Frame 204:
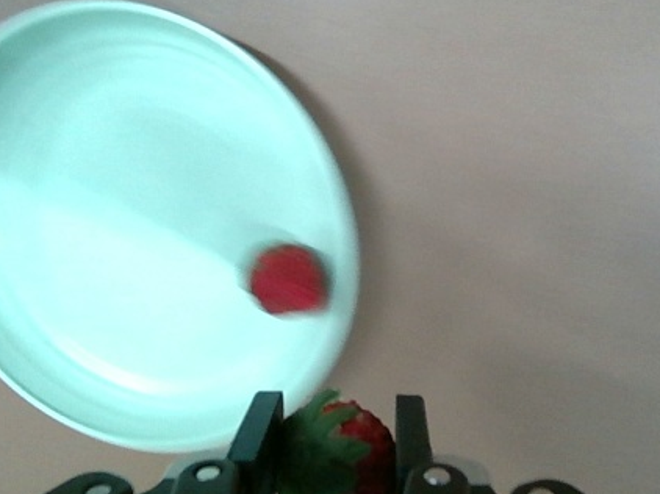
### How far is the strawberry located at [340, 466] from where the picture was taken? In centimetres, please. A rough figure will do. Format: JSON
{"estimate_cm": 14}

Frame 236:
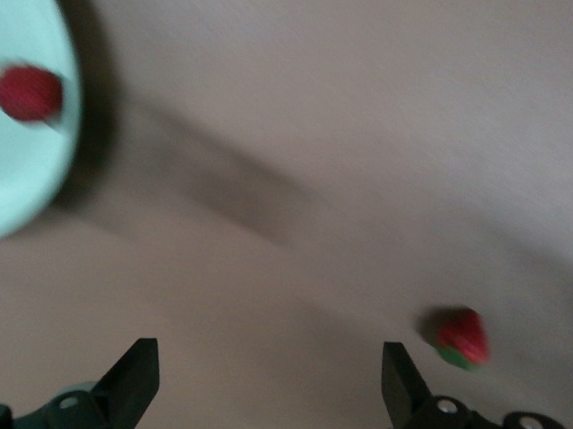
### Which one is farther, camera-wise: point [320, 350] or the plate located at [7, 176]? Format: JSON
{"estimate": "point [320, 350]"}

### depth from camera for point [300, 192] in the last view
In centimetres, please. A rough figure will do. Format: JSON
{"estimate_cm": 23}

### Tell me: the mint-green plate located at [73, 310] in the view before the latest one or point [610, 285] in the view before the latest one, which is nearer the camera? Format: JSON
{"estimate": "point [610, 285] in the view before the latest one"}

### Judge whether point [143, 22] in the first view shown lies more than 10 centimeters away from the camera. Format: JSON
{"estimate": true}

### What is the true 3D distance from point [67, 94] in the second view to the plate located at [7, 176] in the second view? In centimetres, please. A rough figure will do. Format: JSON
{"estimate_cm": 7}

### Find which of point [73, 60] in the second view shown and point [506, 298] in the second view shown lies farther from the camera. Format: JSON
{"estimate": "point [506, 298] in the second view shown"}

